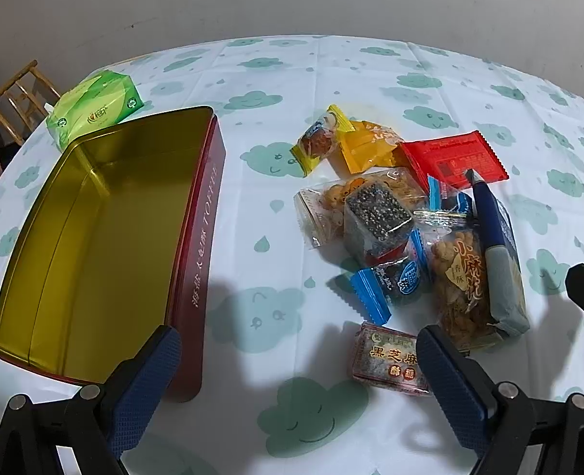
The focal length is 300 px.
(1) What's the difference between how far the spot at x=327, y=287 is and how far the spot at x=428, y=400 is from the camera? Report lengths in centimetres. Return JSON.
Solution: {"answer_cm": 4.8}
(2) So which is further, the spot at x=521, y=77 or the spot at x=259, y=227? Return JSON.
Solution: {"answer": "spot at x=521, y=77"}
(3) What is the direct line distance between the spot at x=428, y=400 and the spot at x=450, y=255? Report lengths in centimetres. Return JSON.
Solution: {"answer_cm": 9.5}
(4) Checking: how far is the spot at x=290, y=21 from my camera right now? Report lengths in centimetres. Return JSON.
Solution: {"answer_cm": 94.3}
